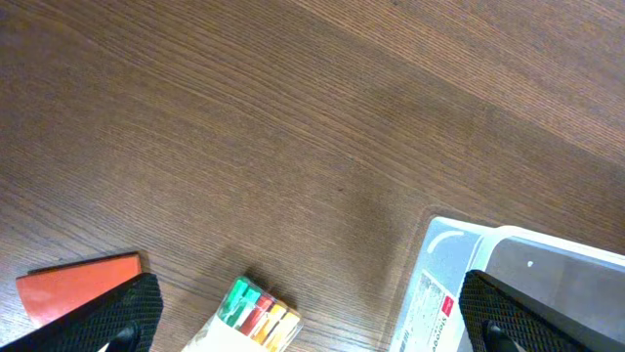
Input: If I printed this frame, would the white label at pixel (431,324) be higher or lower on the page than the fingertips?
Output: lower
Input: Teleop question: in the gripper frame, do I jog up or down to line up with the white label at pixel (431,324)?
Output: down
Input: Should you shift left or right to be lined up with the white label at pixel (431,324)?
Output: right
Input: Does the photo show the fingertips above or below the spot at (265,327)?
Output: above
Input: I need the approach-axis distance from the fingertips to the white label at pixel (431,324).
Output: 90 millimeters
